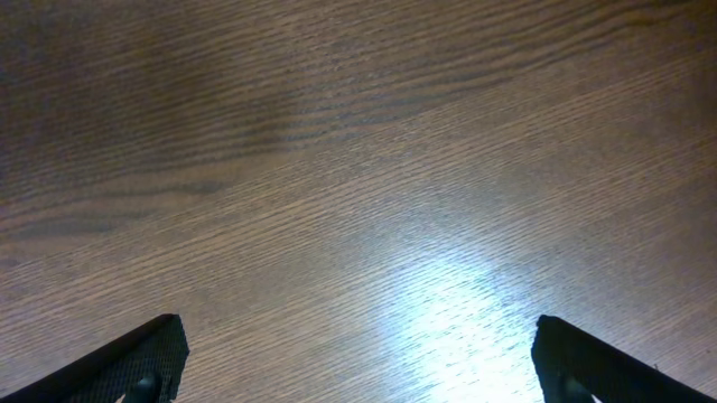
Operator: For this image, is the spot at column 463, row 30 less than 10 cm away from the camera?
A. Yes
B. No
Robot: B
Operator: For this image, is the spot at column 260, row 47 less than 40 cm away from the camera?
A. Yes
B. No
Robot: A
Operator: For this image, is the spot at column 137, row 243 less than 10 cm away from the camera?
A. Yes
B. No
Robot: B
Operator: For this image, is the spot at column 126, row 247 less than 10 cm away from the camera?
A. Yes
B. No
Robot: B
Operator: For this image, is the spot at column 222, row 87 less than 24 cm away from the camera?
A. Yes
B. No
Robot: A
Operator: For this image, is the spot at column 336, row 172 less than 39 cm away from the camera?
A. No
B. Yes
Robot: B
